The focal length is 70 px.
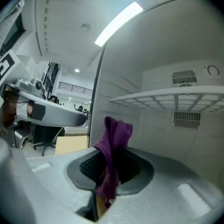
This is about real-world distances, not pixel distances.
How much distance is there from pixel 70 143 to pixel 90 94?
4.690 metres

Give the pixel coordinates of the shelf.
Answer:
(182, 98)

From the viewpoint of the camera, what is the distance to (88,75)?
4.055m

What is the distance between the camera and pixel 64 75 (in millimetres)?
3949

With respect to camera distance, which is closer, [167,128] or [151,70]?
[167,128]

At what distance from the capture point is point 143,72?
0.882ft

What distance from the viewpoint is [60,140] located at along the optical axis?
363mm

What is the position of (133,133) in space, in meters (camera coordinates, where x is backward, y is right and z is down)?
(-0.246, 0.087, 0.085)

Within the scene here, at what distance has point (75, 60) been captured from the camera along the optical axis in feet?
6.277

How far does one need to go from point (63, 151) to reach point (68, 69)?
5.636 metres

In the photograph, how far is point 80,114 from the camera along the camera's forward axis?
9.5 centimetres

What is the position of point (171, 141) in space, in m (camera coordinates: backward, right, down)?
(-0.165, 0.198, 0.100)

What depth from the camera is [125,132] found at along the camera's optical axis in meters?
0.098

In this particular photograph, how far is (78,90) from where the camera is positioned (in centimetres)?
438.1

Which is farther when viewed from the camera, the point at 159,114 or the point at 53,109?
the point at 159,114

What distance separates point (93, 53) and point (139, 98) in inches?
100.77

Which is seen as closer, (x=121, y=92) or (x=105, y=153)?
(x=105, y=153)

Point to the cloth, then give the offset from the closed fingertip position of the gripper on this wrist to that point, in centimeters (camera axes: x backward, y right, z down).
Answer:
(114, 144), offset (1.3, 0.9, -0.5)

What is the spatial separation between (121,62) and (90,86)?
471.3cm
